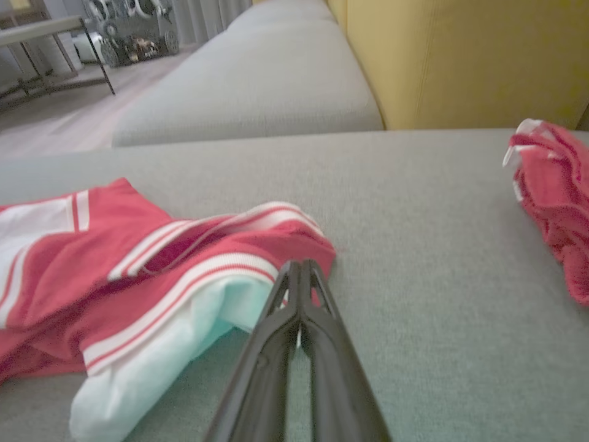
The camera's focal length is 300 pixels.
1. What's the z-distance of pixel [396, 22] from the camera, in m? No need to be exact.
0.54 m
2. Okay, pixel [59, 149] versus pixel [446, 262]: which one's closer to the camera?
pixel [446, 262]
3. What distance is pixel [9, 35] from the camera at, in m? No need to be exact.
1.62 m
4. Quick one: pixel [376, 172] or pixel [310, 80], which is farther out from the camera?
pixel [310, 80]
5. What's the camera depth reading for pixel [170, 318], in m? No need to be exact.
0.15 m
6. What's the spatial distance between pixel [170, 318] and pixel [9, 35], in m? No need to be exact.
2.33 m
